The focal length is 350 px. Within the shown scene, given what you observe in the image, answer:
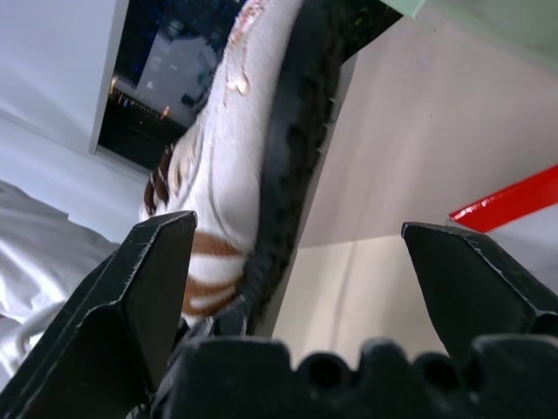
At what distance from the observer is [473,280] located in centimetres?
7.2

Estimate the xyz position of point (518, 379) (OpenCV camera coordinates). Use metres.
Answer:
(0.034, 0.024, 0.047)

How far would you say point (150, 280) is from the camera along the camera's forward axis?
6.7cm

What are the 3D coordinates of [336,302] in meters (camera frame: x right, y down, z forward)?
(0.062, 0.096, 0.351)

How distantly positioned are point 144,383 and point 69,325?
0.80 inches

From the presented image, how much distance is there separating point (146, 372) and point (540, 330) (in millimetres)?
72

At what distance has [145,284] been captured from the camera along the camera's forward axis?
64 millimetres

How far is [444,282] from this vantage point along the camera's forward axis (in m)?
0.08

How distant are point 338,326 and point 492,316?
0.28 meters

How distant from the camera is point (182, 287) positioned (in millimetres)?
90

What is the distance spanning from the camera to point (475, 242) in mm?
74

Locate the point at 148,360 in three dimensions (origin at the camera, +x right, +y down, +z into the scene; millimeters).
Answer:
(-24, 29, 65)

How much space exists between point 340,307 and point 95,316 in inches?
12.20

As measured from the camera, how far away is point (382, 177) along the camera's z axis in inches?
15.16

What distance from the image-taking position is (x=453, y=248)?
7.9cm

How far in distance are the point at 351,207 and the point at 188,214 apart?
327mm

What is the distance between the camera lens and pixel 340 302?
1.131ft
